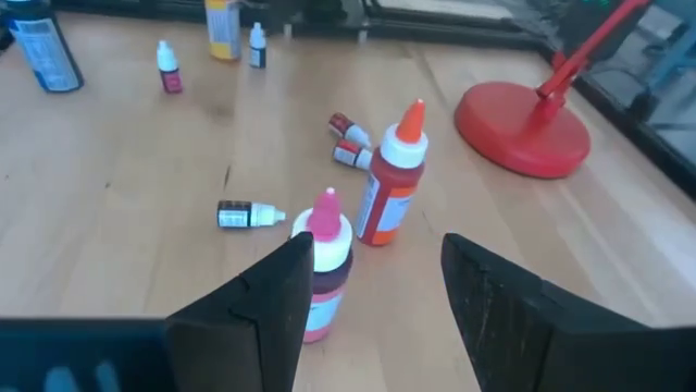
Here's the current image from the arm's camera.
<question>what depth is the orange-tipped bottle near x=397, y=164 at
Answer in mm. Answer in JSON.</question>
<answer>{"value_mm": 217}</answer>
<question>I'm wondering whether the orange-tipped bottle near x=397, y=164 is less wide than 50 millimeters. Answer in JSON.</question>
<answer>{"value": true}</answer>
<question>Hey, which is nearer the camera, the pink-tipped bottle near x=322, y=219 or the small dark bottle near x=47, y=61? Answer in JSON.</question>
<answer>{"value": "pink-tipped bottle"}</answer>
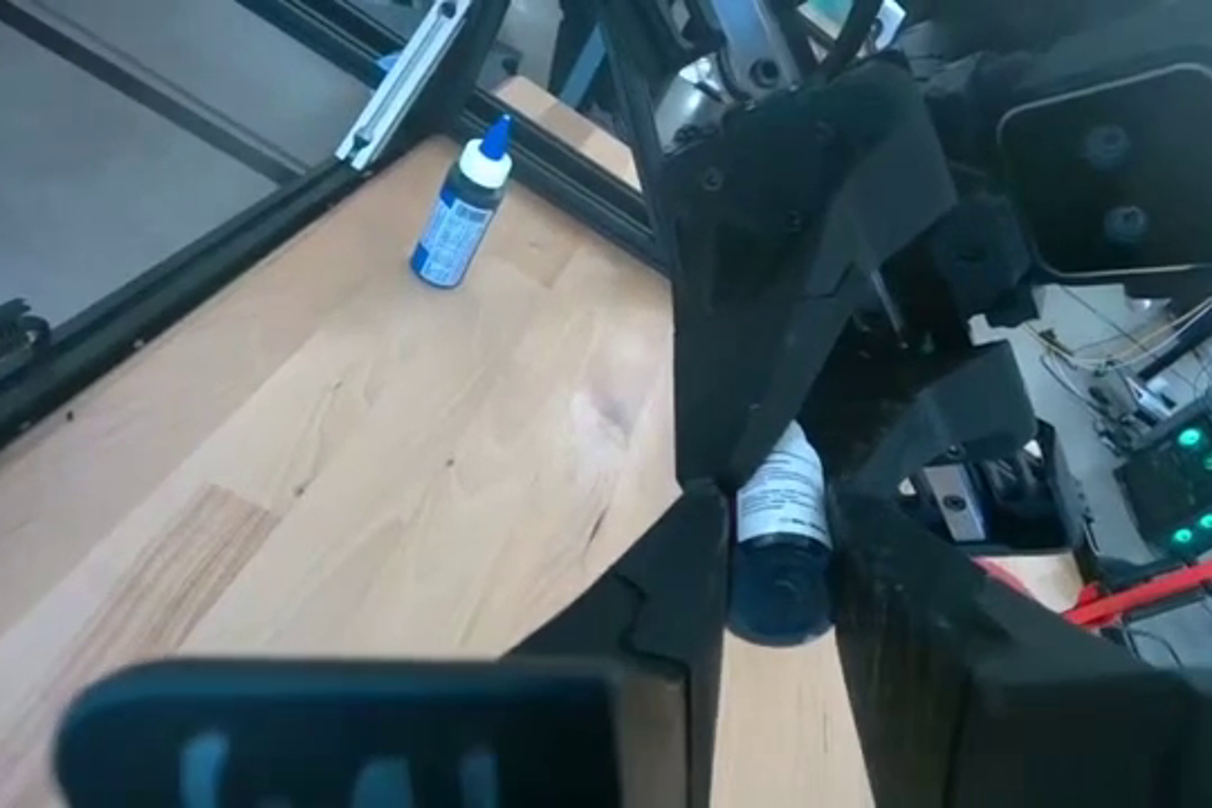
<question>what depth is the bottle near x=467, y=203 at
Answer in mm. Answer in JSON.</question>
<answer>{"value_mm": 425}</answer>
<question>I'm wondering whether the bottle near x=467, y=203 is less wide than 60 millimeters. Answer in JSON.</question>
<answer>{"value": true}</answer>
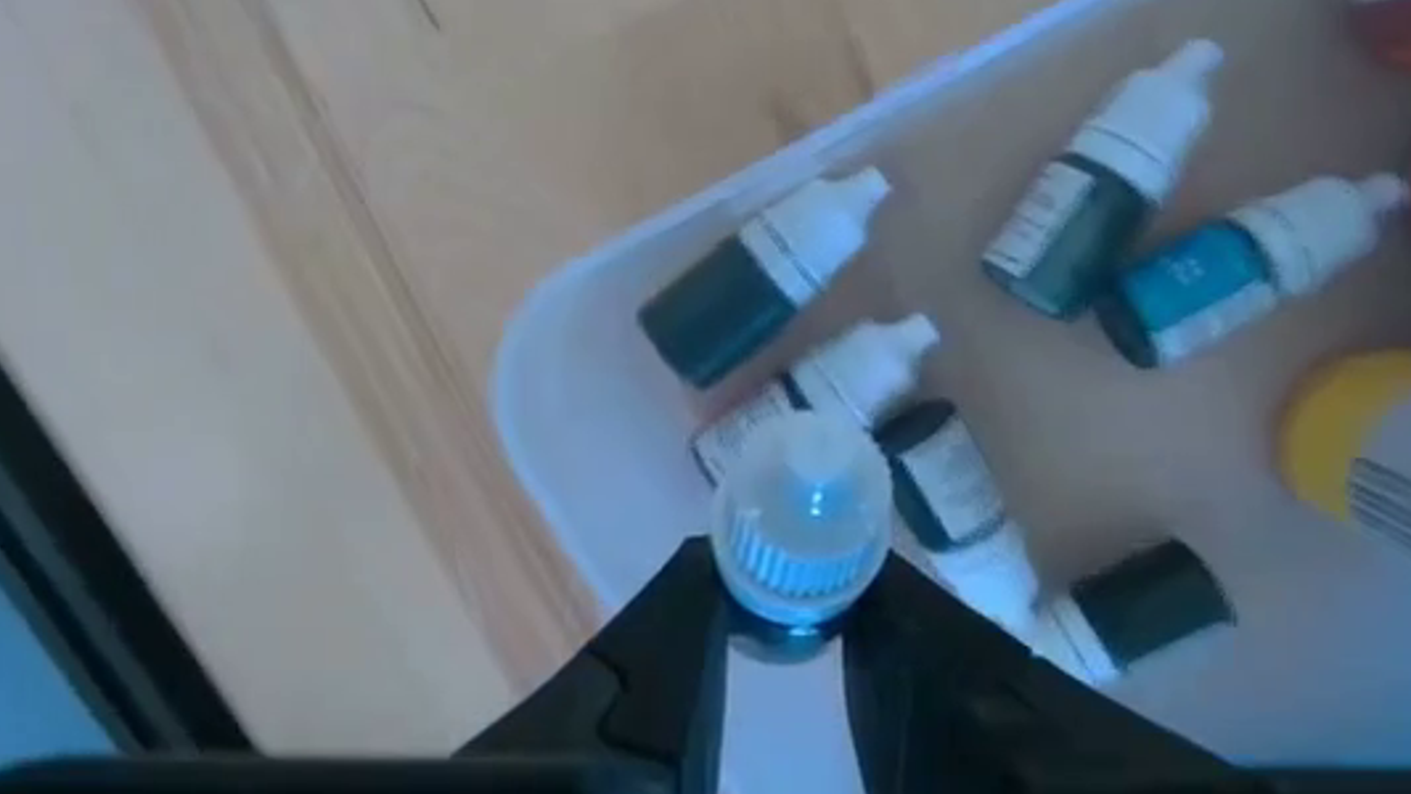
<question>what depth is the bottle near x=1102, y=189 at
Answer in mm. Answer in JSON.</question>
<answer>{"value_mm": 139}</answer>
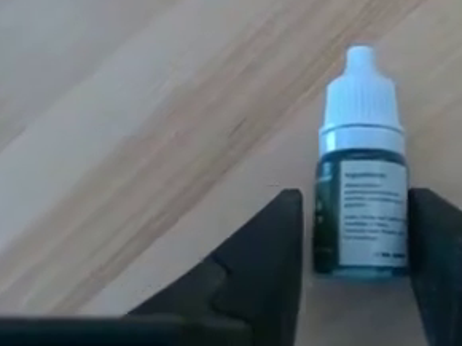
<question>what depth is the small dark bottle at
Answer in mm. Answer in JSON.</question>
<answer>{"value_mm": 93}</answer>
